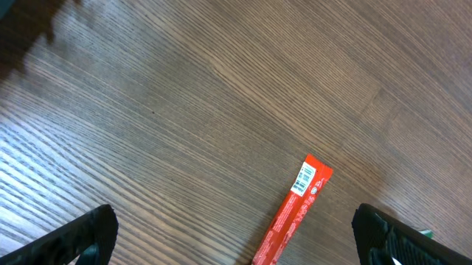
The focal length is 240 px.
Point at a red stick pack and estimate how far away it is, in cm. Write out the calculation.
Pixel: (315, 172)
Edges: (279, 208), (301, 220)
Size in the image = √((301 - 279)² + (220 - 208)²) = 25 px
Real size ≈ 2.7 cm
Depth = focal length · real size / size in the image = 240 · 2.7 / 25 = 25.9 cm
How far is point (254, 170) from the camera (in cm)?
24.2
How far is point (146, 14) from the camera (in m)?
0.205
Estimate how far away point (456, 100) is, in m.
0.287
